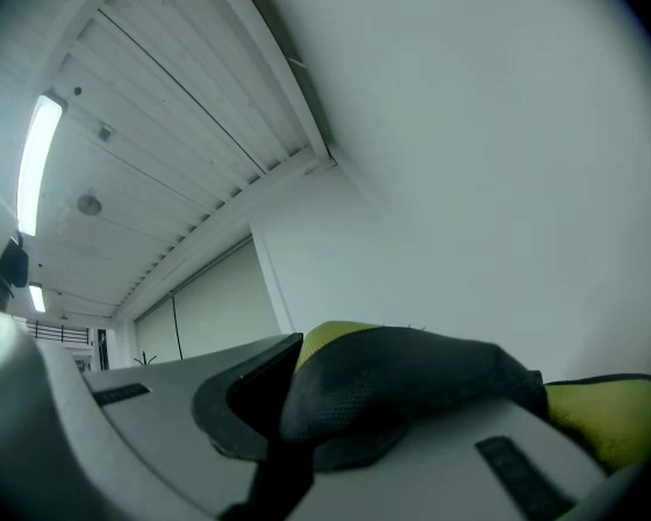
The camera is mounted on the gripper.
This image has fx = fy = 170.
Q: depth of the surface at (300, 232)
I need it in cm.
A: 122.8
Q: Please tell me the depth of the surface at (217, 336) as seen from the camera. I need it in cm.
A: 143.5
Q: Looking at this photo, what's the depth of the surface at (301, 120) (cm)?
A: 86.4
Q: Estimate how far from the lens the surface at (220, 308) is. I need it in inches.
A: 58.4
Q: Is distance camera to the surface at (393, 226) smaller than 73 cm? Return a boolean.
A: False
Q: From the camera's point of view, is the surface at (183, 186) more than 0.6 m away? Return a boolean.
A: True
